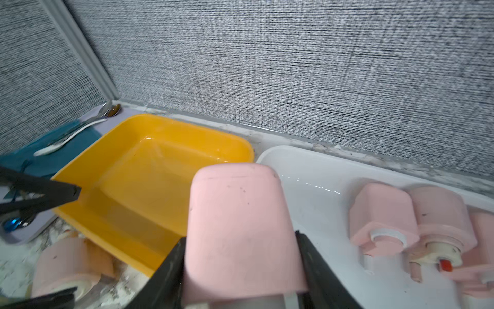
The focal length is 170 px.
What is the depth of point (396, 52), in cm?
29.1
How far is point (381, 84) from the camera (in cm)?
32.8
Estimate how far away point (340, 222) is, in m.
0.301
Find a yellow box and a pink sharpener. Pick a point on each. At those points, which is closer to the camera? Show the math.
Yellow box: pixel (134, 172), depth: about 41.7 cm
Pink sharpener: pixel (242, 254), depth: about 7.1 cm
Compare the depths: 7.1 < 41.7
Answer: pink sharpener
